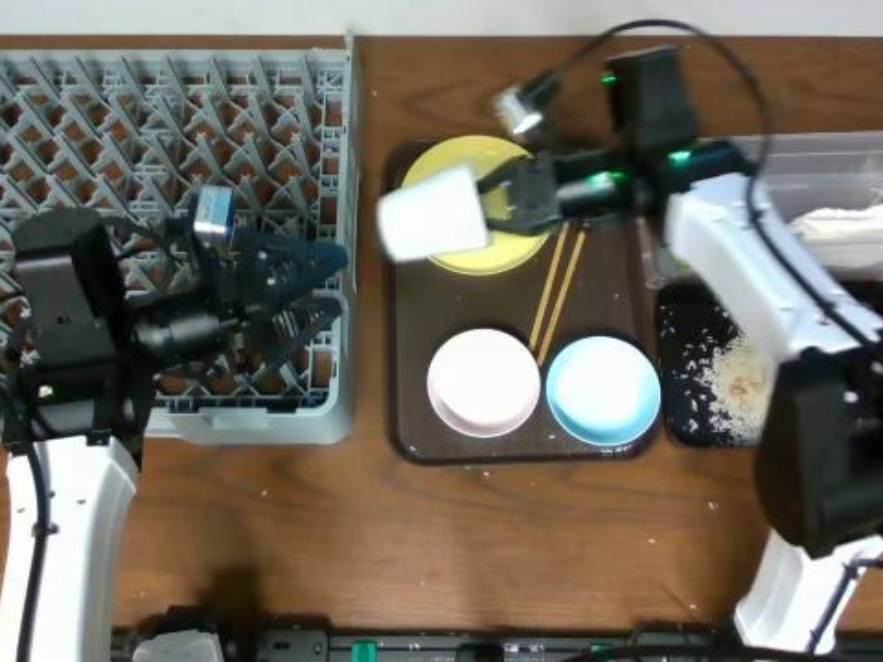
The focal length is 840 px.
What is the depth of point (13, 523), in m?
0.476
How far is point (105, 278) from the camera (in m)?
0.559
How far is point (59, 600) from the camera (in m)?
0.446
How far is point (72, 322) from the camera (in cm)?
54.4
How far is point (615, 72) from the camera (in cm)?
68.1
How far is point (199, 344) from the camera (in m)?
0.601
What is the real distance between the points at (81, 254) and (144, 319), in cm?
6.8
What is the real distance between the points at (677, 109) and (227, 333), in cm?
39.2
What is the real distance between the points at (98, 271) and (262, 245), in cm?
10.9
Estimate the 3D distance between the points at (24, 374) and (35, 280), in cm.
7.2
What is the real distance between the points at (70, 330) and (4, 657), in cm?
20.5
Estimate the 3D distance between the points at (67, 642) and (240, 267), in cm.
25.2
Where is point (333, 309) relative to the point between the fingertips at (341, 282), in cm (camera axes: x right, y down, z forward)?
-1.0, 2.0, 3.9
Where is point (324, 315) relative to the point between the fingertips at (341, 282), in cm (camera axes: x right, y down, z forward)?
-1.7, 2.5, 3.6
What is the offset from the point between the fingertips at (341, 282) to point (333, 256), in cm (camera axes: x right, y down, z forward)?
-0.1, -1.6, -4.6
